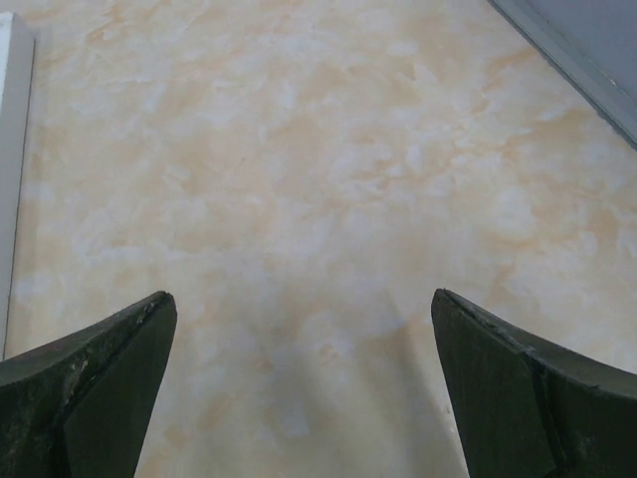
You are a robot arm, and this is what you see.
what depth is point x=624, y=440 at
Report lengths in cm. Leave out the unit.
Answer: 6.1
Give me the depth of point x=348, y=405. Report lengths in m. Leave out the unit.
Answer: 0.178
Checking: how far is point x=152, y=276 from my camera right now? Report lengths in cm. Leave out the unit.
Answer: 21.2
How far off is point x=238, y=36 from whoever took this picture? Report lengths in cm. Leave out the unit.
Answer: 28.0
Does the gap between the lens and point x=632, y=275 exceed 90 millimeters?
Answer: yes
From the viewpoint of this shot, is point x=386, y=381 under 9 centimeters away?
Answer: no
